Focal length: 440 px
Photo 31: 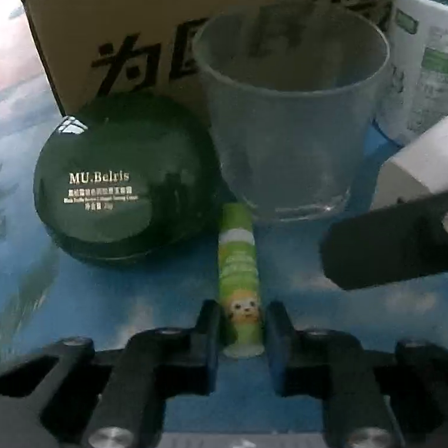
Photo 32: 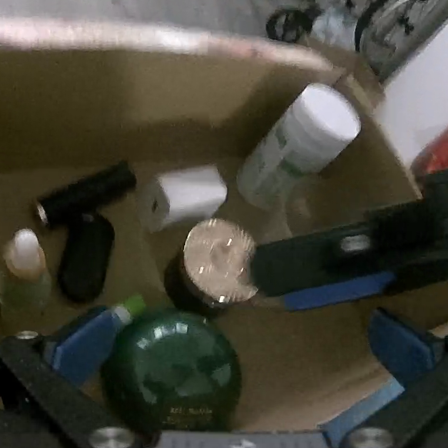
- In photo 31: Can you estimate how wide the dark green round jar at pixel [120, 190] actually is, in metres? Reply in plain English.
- Roughly 0.076 meters.
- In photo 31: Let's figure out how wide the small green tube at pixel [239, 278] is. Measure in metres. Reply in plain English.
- Around 0.014 meters across.
